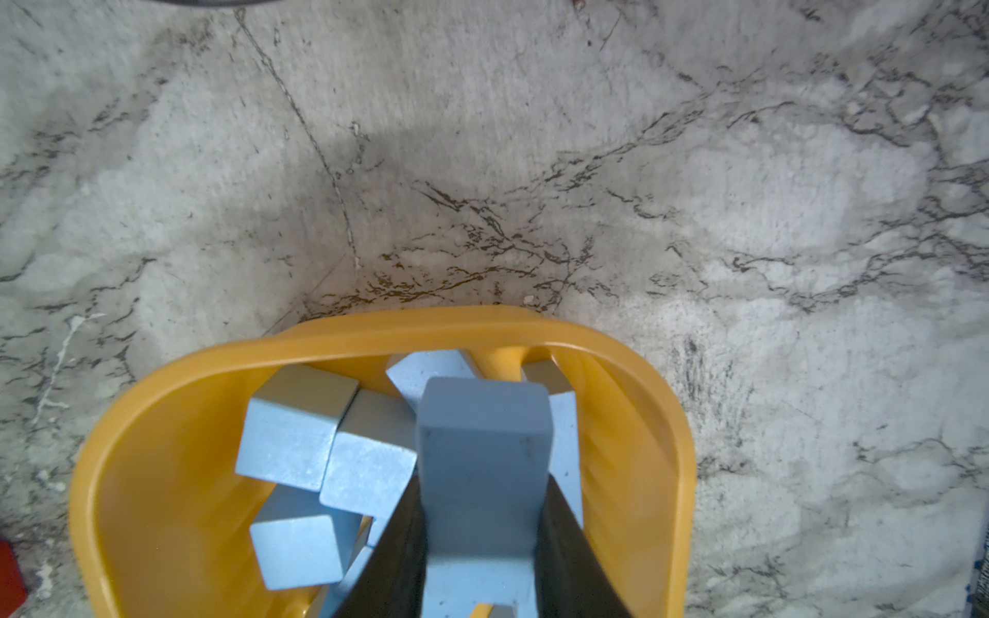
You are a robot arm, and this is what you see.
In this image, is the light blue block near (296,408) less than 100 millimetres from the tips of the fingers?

Yes.

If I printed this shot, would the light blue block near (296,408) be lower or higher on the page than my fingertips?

Higher.

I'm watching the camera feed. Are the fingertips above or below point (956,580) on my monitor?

Above.

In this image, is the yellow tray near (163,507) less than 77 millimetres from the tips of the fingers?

No.

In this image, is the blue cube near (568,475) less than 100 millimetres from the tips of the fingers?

Yes.

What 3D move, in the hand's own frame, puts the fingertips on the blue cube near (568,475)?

34 millimetres to the right / 33 millimetres down / 33 millimetres forward.

